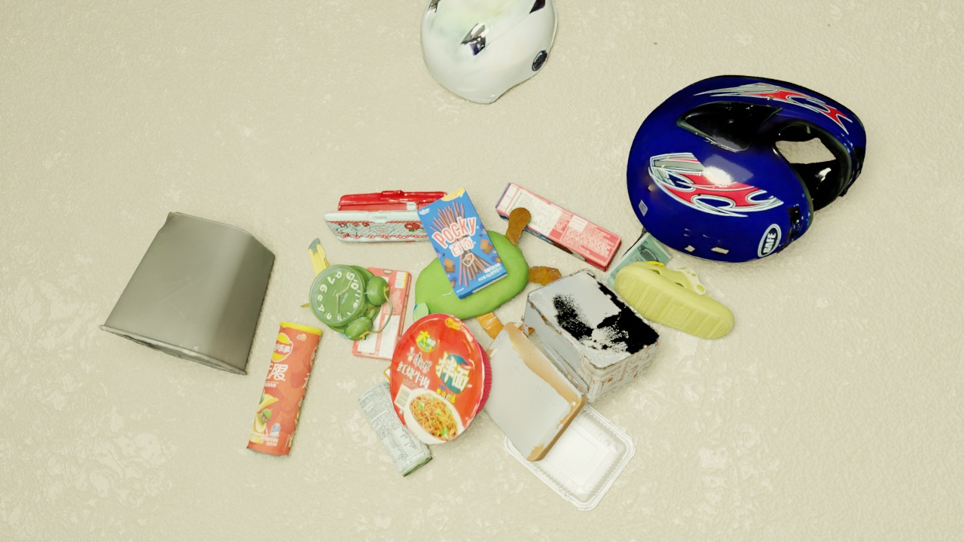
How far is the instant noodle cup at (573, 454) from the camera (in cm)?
105.5
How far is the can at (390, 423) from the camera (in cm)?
110.6
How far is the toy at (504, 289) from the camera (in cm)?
111.7
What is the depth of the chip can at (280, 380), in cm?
114.6
